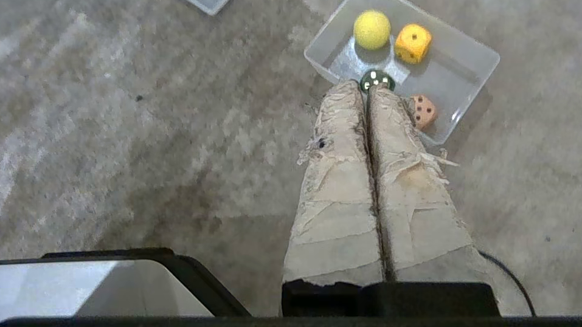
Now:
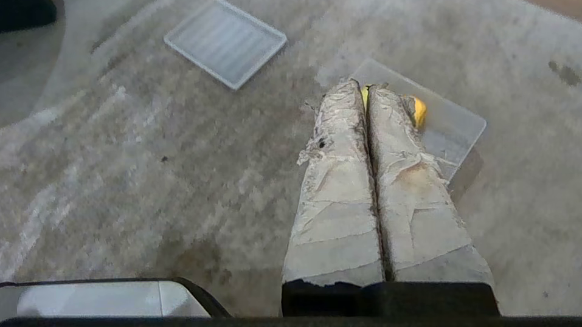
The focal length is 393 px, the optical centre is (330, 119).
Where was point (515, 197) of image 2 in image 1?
[524, 138]
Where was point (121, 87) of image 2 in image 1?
[81, 14]
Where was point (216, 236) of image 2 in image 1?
[202, 182]
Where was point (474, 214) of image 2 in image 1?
[479, 156]
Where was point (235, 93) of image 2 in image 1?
[212, 20]
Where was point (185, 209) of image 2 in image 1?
[167, 154]
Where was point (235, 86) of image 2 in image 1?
[211, 11]
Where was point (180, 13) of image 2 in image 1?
out of view
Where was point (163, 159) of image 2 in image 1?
[137, 98]
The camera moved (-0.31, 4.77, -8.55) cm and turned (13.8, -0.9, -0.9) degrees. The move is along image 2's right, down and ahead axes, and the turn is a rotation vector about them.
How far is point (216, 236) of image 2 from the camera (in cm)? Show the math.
Same point in image 1: (202, 182)
Lens distortion: small
With the camera's turn undone = (202, 182) rotated by (-13.8, 0.9, 0.9) degrees = (198, 282)
Parallax in y = 282 − 236 = 46 px
Pixels from centre = 282 − 119 = 163 px
Depth = (focal length × move down − pixels from centre × move ahead) / parallax = (393 × 4.77 − 163 × (-8.55)) / 46 = (1874.61 − (-1393.65)) / 46 = 3268.26 / 46 = 71.0 cm
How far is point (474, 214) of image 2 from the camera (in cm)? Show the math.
Same point in image 1: (479, 156)
Lens distortion: small
With the camera's turn undone = (479, 156) rotated by (-13.8, 0.9, 0.9) degrees = (493, 259)
Parallax in y = 259 − 214 = 45 px
Pixels from centre = 259 − 119 = 140 px
Depth = (focal length × move down − pixels from centre × move ahead) / parallax = (393 × 4.77 − 140 × (-8.55)) / 45 = (1874.61 − (-1197)) / 45 = 3071.61 / 45 = 68.3 cm
